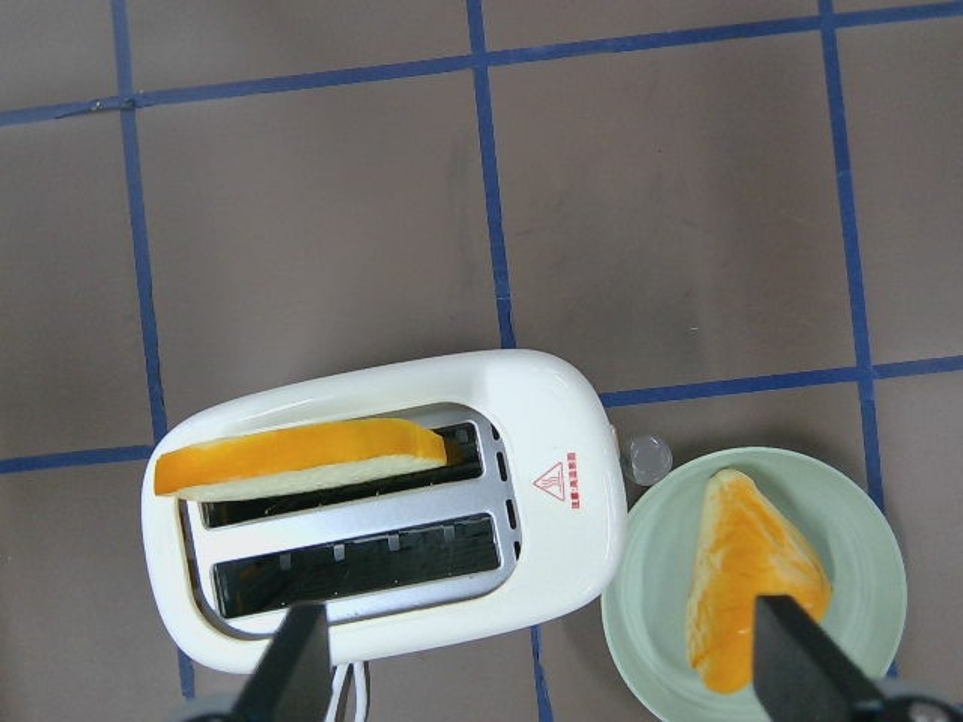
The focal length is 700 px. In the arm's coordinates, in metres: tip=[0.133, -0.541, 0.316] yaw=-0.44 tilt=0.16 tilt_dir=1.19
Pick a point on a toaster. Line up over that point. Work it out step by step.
Toaster: at (492, 542)
Going straight down, the gripper lands at: (516, 506)
Error right in the picture: about -0.012 m
Error up in the picture: about -0.022 m
Picture right, in the arm's axes = (cos(yaw), sin(yaw)) = (cos(-0.44), sin(-0.44)) = (0.905, -0.426)
Picture up, in the arm's axes = (-sin(yaw), cos(yaw)) = (0.426, 0.905)
Move = error right * picture right + error up * picture up = -0.012 * (0.905, -0.426) + (-0.022) * (0.426, 0.905) = (-0.020, -0.015) m
New position = tip + move = (0.133, -0.541) + (-0.020, -0.015) = (0.113, -0.556) m
Distance to move = sqrt((-0.020)^2 + (-0.015)^2) = 0.025 m
Lined up before moving (within 0.02 m)? 0.025 >= 0.02, so no
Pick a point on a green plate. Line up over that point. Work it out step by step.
Green plate: at (643, 602)
Going straight down, the gripper lands at: (516, 506)
Error right in the picture: about 0.088 m
Error up in the picture: about -0.093 m
Picture right, in the arm's axes = (cos(yaw), sin(yaw)) = (cos(-0.44), sin(-0.44)) = (0.905, -0.426)
Picture up, in the arm's axes = (-sin(yaw), cos(yaw)) = (0.426, 0.905)
Move = error right * picture right + error up * picture up = 0.088 * (0.905, -0.426) + (-0.093) * (0.426, 0.905) = (0.040, -0.122) m
New position = tip + move = (0.133, -0.541) + (0.040, -0.122) = (0.173, -0.663) m
Distance to move = sqrt(0.040^2 + (-0.122)^2) = 0.128 m
Lined up before moving (within 0.02 m)? 0.128 >= 0.02, so no
